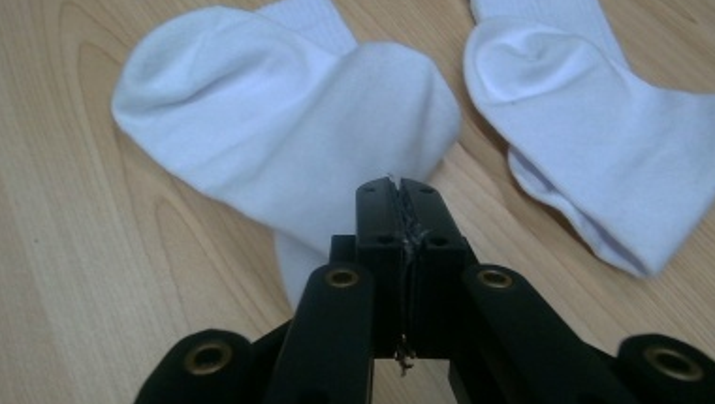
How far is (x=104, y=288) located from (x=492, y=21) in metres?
0.196

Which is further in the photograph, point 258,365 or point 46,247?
point 46,247

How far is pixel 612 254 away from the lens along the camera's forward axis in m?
0.154

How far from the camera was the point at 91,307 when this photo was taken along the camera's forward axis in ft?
0.447

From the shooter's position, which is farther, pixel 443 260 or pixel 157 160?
pixel 157 160

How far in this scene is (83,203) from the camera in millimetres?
150

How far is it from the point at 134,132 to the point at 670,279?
217 mm

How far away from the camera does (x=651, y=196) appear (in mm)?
151

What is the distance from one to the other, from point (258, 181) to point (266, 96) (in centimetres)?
3.9

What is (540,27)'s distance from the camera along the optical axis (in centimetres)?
19.3

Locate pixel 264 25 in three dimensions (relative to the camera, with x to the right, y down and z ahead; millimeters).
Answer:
(-39, -74, 168)

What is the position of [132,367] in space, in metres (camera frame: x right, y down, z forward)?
(-0.072, 0.053, 0.131)

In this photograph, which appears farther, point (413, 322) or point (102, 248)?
point (102, 248)

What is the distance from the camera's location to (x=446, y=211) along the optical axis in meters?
0.091

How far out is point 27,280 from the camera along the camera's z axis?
0.137 meters

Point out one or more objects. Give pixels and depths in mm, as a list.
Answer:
- white sock [285,130]: 161 mm

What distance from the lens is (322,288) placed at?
0.228ft

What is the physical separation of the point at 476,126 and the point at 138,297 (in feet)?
0.492
